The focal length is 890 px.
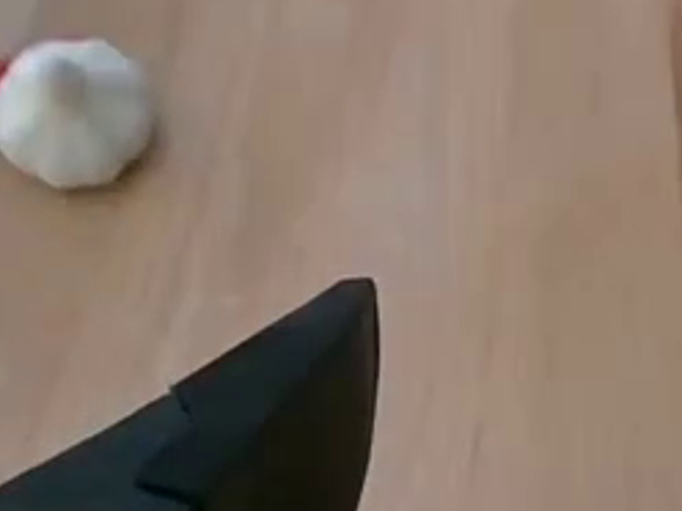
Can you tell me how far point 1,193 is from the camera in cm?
23.7

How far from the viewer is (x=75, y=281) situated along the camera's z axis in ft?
0.73

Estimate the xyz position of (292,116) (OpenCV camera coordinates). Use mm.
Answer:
(-12, -37, 242)

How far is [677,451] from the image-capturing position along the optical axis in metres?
0.18

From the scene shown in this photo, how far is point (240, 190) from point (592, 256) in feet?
0.29

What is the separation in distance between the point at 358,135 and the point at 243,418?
0.558 ft

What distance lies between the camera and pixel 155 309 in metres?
0.22

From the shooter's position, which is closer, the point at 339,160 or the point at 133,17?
the point at 339,160

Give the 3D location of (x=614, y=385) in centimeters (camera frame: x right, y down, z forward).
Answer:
(6.1, 2.9, 19.4)

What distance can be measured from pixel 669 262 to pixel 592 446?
51 mm

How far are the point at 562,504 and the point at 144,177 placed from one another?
130 millimetres

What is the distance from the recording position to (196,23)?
0.26 meters

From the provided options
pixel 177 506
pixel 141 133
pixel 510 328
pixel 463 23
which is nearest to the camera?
pixel 177 506

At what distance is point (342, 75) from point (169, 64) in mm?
49

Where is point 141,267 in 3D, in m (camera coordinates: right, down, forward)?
(-0.046, 0.002, 0.222)

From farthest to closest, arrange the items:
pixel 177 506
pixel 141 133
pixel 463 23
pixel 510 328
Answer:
pixel 463 23
pixel 141 133
pixel 510 328
pixel 177 506

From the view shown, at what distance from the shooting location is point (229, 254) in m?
0.22

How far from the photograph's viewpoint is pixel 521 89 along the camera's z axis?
24.1 centimetres

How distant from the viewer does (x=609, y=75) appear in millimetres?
241

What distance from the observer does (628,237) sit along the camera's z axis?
21.3 cm

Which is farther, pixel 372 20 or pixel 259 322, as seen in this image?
pixel 372 20

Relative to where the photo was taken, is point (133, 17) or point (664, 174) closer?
point (664, 174)

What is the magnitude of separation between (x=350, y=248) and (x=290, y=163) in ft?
0.10
